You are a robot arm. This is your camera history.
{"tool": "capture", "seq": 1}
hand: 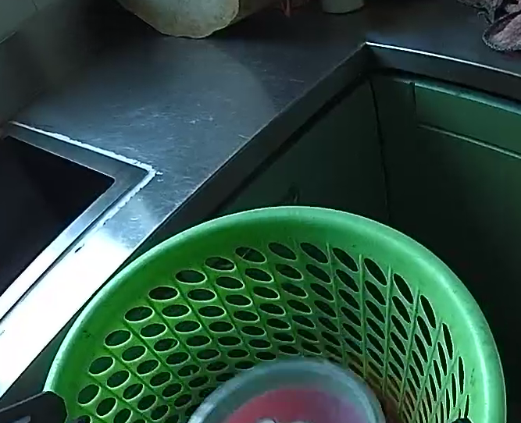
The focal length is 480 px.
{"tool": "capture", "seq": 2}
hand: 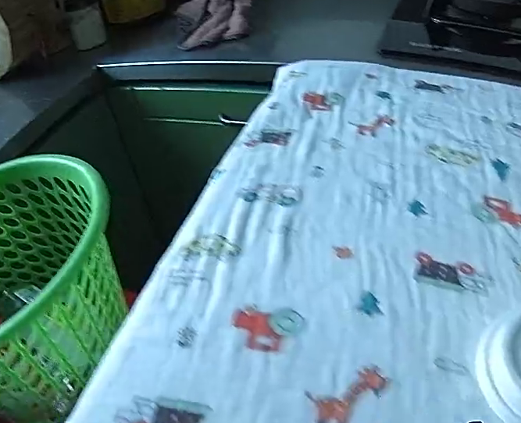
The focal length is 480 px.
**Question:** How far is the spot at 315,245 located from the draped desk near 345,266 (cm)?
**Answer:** 3.0

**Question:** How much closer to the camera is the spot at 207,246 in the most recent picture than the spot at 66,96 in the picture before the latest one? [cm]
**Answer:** 32.1

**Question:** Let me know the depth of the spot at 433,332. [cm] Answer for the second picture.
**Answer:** 27.2

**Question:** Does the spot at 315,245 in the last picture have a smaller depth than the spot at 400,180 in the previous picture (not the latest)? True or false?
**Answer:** true

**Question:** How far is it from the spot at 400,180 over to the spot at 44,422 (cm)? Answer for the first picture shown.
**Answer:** 58.5

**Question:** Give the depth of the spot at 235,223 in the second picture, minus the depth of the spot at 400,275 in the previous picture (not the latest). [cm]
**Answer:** 8.8

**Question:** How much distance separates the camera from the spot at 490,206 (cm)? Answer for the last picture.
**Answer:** 35.0

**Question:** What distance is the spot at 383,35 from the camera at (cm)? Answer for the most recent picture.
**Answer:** 66.6

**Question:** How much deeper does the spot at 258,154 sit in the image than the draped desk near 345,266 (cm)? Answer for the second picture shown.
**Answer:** 11.6

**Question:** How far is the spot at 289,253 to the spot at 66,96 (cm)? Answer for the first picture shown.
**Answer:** 50.6

